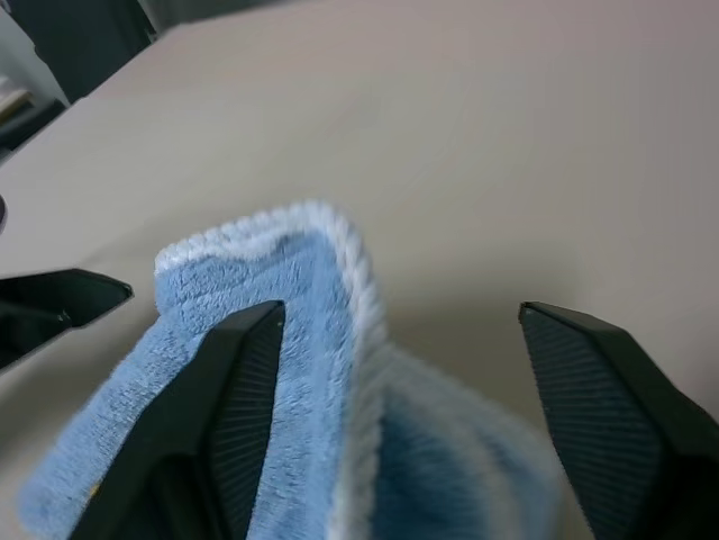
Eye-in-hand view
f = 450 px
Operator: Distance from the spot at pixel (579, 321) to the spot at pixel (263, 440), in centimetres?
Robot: Somewhere around 6.3 centimetres.
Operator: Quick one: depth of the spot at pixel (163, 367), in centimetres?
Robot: It's 16.4 centimetres away.
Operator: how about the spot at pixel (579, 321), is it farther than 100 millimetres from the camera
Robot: No
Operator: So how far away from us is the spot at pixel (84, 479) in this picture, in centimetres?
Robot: Roughly 16.5 centimetres.
